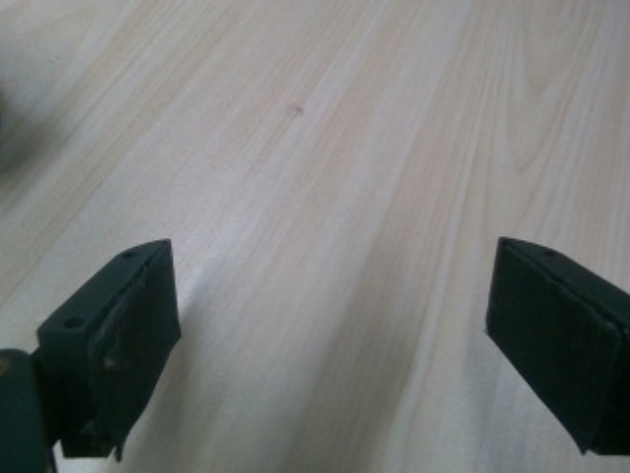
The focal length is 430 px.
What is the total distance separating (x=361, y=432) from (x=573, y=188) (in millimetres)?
116

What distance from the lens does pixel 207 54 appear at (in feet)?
0.512

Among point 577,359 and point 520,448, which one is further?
point 520,448

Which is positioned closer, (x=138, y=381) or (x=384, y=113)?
(x=138, y=381)

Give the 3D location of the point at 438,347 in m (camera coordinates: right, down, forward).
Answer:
(0.035, 0.032, 0.124)

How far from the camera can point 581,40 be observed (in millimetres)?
198

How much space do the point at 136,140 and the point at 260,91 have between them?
47 millimetres

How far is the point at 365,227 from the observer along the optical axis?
13.6 centimetres

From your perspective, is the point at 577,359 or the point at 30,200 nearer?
the point at 577,359

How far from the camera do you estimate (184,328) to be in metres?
0.113

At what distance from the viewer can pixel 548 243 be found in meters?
0.146

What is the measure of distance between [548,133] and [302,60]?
3.88 inches

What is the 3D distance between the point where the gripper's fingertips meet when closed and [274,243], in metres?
0.022

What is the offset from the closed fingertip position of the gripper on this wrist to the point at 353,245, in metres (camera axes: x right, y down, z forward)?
(0.008, -0.005, 0.019)

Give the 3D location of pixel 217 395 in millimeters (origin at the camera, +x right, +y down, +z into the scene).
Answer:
(-25, 41, 108)

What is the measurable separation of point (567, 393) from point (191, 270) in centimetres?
9.2

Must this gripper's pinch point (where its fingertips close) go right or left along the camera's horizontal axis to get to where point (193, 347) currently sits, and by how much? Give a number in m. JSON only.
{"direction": "left", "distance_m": 0.035}

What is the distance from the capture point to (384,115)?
158 millimetres

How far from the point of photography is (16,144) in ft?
0.417

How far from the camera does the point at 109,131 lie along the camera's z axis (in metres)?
0.135

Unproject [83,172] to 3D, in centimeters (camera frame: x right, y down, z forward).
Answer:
(-7.1, -2.0, 12.7)

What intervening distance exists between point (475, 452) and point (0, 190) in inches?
5.98

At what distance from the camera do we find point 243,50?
0.160 metres

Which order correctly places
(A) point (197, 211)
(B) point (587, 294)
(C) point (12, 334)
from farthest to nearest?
(A) point (197, 211) → (C) point (12, 334) → (B) point (587, 294)

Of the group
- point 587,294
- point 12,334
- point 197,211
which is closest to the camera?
point 587,294

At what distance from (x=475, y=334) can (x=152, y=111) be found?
0.410ft

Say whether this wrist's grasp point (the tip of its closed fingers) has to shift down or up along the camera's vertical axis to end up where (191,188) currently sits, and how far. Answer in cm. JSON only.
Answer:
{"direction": "up", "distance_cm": 2.3}
